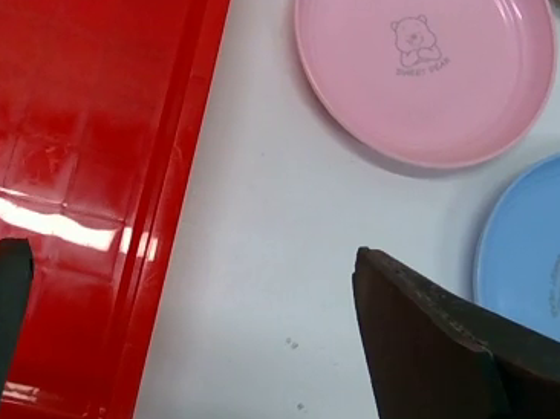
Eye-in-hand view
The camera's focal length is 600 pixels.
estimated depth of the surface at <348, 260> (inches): 16.3
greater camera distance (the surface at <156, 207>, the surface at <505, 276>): surface at <505, 276>
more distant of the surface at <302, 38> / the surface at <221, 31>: surface at <302, 38>
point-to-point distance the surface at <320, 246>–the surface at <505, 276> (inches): 5.4
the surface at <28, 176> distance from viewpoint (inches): 14.1
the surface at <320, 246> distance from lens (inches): 16.1
